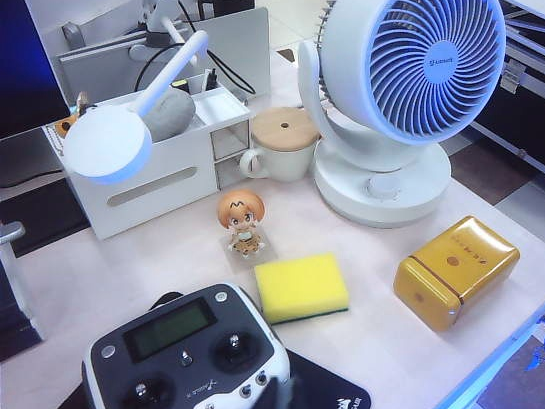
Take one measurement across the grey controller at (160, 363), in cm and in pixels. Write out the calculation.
Actual size ≈ 19.8 cm
Edge pixels: (83, 363), (289, 363)
Size in the image = 289 - 83 = 206 px
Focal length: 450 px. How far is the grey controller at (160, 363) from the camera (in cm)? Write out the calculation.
Depth = focal length × actual size / size in the image = 450 × 19.8 / 206 = 43.3 cm
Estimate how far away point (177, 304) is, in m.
0.491
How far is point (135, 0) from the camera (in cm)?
77.7
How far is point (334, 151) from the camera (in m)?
0.636
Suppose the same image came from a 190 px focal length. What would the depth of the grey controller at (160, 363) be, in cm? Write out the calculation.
Depth = focal length × actual size / size in the image = 190 × 19.8 / 206 = 18.3 cm
